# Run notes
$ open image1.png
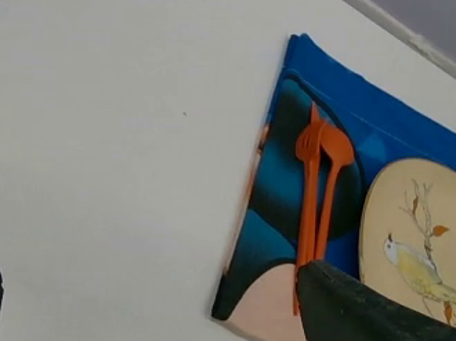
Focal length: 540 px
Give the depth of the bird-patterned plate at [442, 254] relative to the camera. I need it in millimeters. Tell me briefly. About 504 mm from the camera.
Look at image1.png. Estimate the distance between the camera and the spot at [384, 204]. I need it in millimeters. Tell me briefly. Approximately 486 mm.
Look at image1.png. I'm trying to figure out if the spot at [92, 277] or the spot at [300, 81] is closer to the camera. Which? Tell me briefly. The closer one is the spot at [92, 277].
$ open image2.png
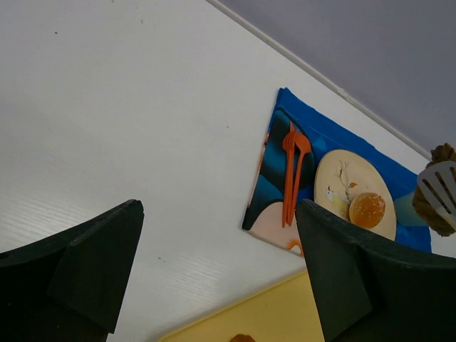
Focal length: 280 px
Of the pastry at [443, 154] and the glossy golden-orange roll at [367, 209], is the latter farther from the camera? yes
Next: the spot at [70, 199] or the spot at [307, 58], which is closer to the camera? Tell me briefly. It's the spot at [70, 199].
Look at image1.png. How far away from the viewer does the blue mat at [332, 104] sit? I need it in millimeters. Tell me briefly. I'd say 522 mm.
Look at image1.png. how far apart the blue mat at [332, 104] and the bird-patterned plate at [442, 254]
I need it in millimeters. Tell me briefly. Somewhere around 169 mm.
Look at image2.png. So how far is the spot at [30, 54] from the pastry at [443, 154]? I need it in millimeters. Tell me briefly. Just about 497 mm.
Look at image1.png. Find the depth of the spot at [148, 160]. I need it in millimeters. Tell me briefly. Roughly 400 mm from the viewpoint.
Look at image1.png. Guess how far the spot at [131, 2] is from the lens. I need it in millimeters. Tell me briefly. I'd say 453 mm.
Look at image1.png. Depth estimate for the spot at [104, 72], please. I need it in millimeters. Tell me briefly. The depth is 412 mm.
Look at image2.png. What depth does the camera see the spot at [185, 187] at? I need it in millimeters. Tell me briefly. Looks like 377 mm.
